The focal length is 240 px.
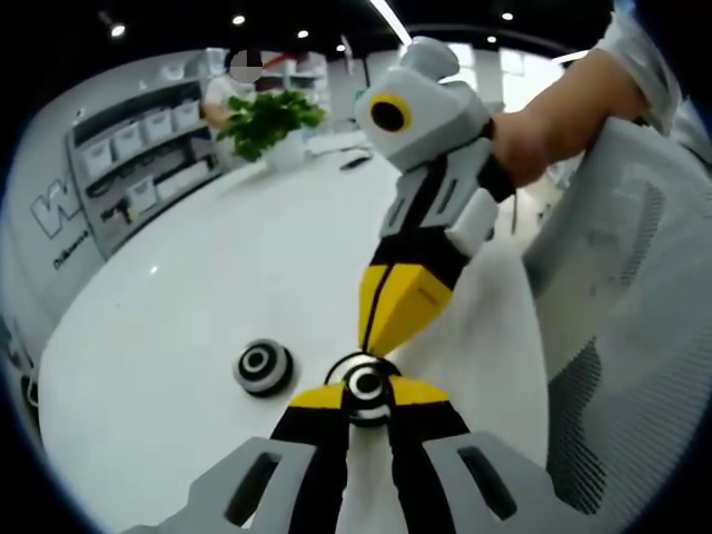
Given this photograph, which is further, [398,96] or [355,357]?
[355,357]

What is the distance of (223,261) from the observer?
29.2cm

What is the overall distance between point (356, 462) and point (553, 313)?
4.805 ft

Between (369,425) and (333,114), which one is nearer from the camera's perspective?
(369,425)

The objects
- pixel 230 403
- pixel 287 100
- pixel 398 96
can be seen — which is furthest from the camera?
pixel 287 100

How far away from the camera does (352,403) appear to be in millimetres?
116

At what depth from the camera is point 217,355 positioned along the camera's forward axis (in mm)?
170

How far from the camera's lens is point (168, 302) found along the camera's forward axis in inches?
9.43

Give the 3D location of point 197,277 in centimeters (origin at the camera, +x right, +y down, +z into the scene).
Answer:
(-23.1, 0.5, 27.3)

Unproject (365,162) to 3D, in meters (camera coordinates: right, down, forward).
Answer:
(0.006, -0.302, 0.594)

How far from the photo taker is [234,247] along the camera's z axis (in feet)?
1.051

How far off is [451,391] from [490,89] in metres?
5.553

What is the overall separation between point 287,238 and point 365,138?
99.9 cm

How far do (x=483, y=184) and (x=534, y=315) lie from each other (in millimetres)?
126

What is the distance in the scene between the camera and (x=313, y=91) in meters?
3.312

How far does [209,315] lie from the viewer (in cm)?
21.1

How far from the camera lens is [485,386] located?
0.124 metres

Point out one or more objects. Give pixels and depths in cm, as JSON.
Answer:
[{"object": "metal wheel", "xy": [365, 385], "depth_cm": 12.4}]
